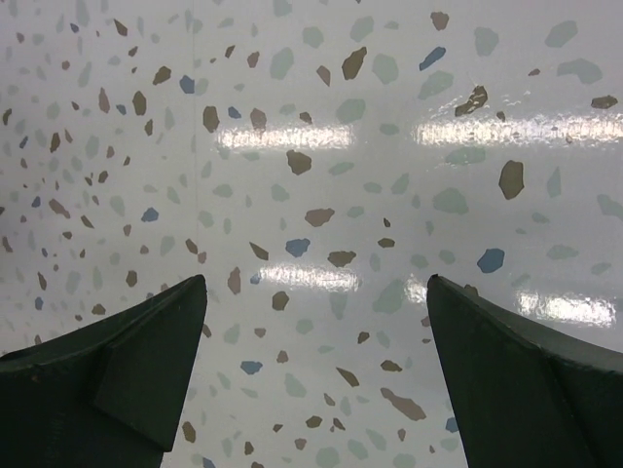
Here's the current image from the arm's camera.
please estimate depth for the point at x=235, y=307 28.8cm
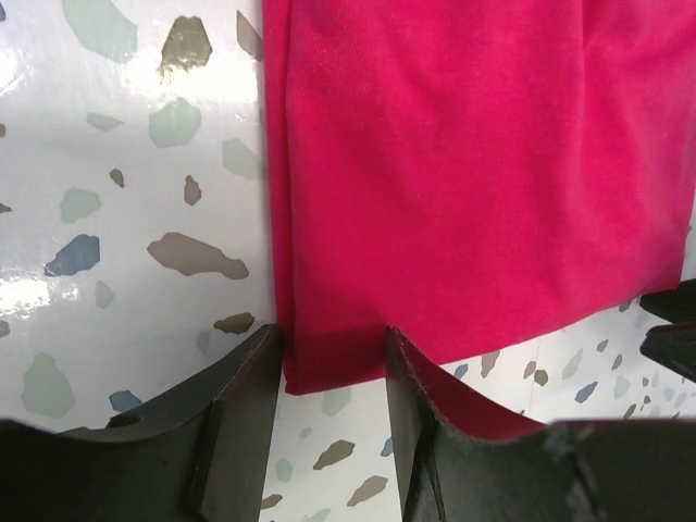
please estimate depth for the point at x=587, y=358 24.6cm
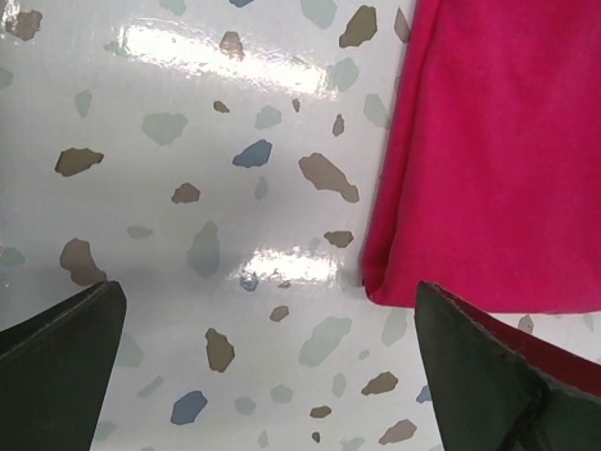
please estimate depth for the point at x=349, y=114 20.0cm
